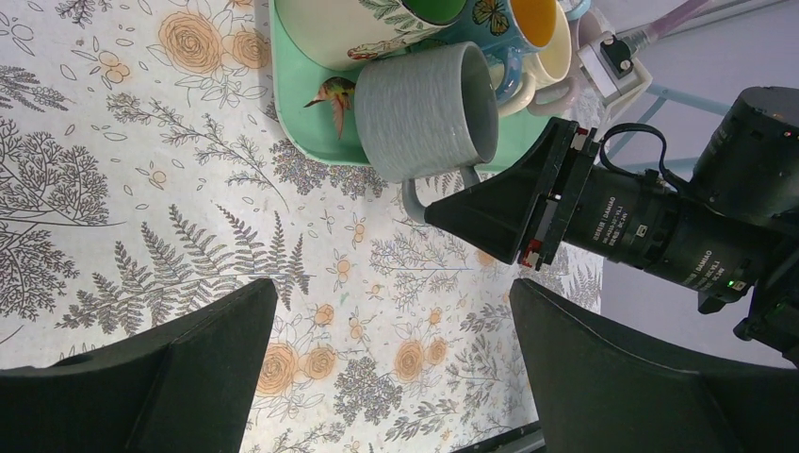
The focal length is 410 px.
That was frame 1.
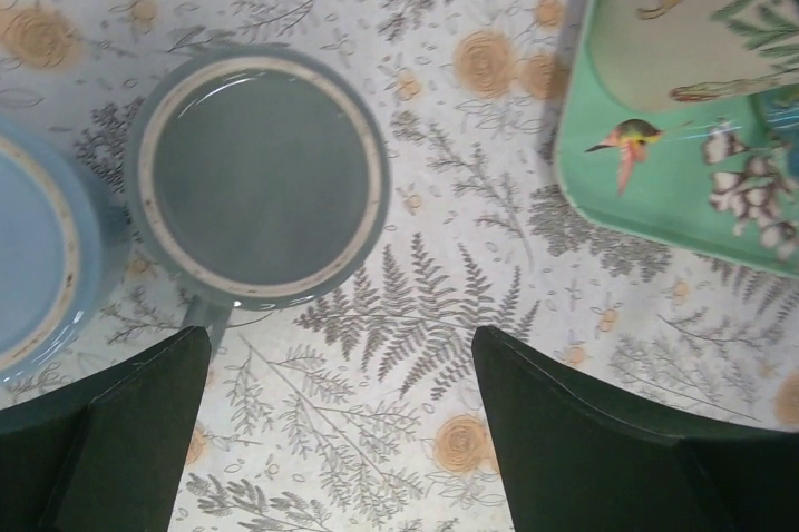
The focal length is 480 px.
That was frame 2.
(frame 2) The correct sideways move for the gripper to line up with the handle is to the left.
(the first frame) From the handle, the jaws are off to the left as seen in the photo.
